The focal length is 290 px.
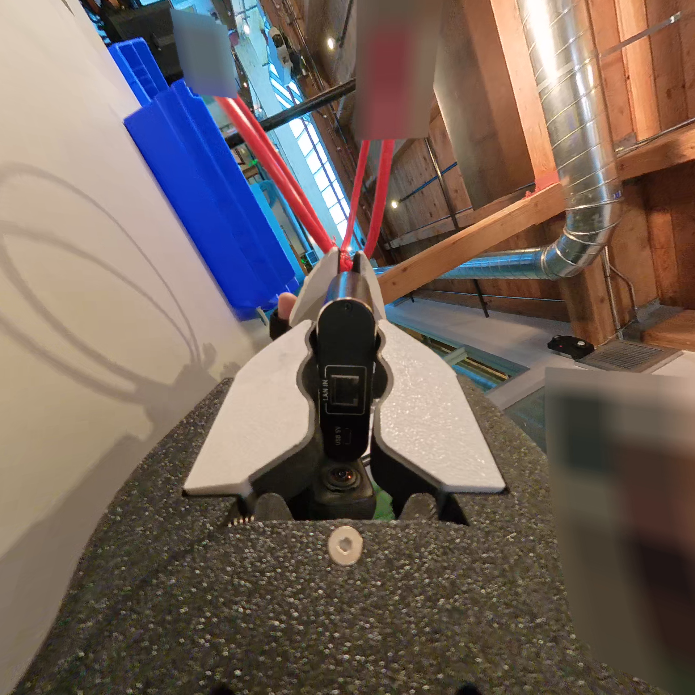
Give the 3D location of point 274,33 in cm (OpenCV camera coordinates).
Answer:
(-116.5, -503.9, 467.9)

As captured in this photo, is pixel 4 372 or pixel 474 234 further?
pixel 474 234

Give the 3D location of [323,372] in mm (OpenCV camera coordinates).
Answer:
(-10, 10, 114)

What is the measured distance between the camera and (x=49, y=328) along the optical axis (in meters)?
0.115

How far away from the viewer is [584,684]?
37mm

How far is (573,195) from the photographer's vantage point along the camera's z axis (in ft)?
5.488

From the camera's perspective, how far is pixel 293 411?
8.1cm

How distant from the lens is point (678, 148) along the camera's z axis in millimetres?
1524

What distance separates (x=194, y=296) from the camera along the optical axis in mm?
294

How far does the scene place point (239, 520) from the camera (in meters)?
0.062

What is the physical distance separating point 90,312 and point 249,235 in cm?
29.3

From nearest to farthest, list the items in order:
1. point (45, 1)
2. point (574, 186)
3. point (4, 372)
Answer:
1. point (4, 372)
2. point (45, 1)
3. point (574, 186)

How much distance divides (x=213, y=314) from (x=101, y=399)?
0.691ft

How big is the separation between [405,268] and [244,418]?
1925mm

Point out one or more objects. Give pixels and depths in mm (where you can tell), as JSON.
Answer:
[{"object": "red ethernet cord", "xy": [278, 177]}, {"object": "blue bin", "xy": [195, 195], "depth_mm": 389}, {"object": "black switch", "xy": [344, 395], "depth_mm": 116}, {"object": "white table", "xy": [56, 282], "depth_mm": 130}]

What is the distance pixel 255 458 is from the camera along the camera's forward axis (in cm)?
6.8

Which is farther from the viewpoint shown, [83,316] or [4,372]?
[83,316]

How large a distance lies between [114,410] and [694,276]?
3184 millimetres
